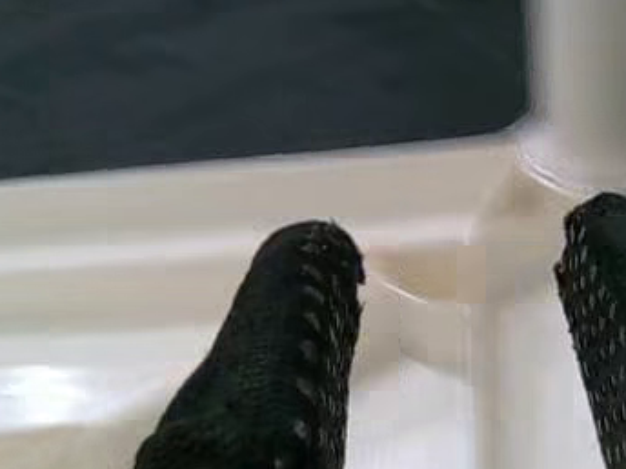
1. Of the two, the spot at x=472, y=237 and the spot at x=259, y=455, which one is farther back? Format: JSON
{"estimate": "spot at x=472, y=237"}
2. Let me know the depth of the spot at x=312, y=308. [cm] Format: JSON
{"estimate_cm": 7.7}
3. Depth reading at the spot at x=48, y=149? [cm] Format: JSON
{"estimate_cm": 37.3}
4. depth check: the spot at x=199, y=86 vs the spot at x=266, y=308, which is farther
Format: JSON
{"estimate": "spot at x=199, y=86"}
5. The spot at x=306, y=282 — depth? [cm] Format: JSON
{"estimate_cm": 8.1}
